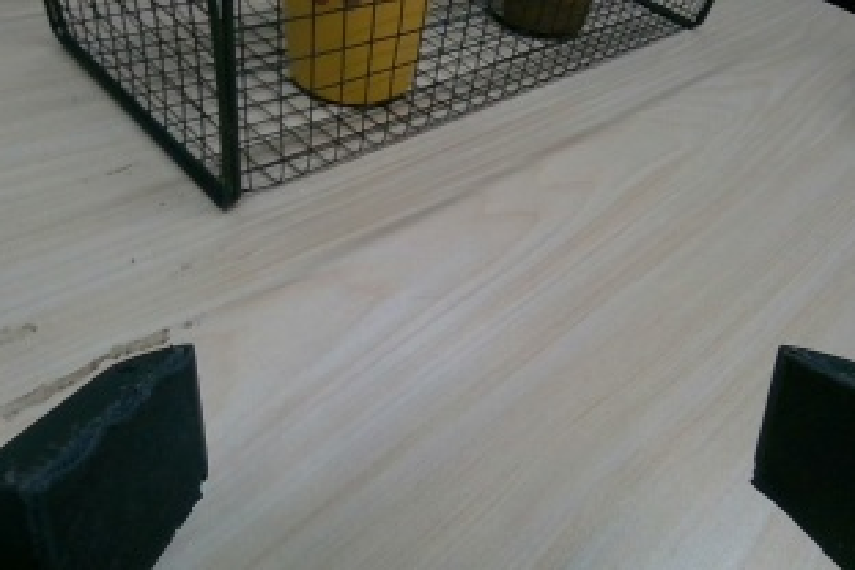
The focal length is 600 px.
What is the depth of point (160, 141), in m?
0.238
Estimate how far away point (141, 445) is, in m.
0.070
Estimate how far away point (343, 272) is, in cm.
21.1
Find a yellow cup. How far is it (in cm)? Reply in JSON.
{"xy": [352, 36], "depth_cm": 24.8}
